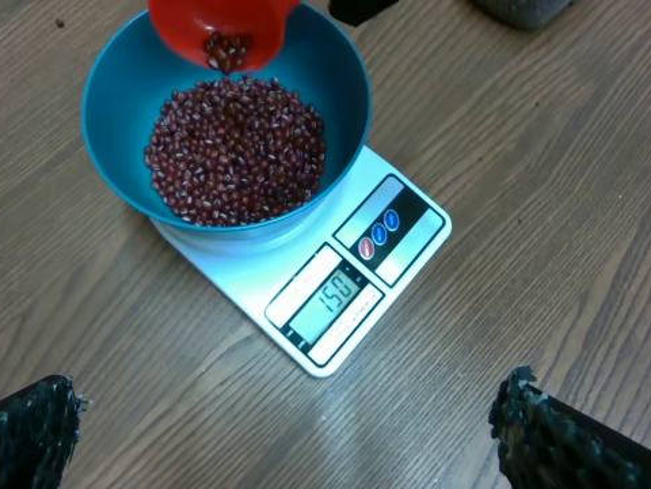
For alignment with the display, the direction of travel is right.
The left/right gap between the gripper fingers and the scale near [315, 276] measures 16 mm to the right.
Along the gripper's pointing direction, the scale lies ahead of the fingertips by 193 mm.
The side offset from the fingertips to the bowl near [137, 72] works out to 101 mm to the left.
The Euclidean distance from the gripper fingertips to the red scoop is 201 mm.
The axial distance from the jaws to the bowl near [137, 72] is 238 mm.
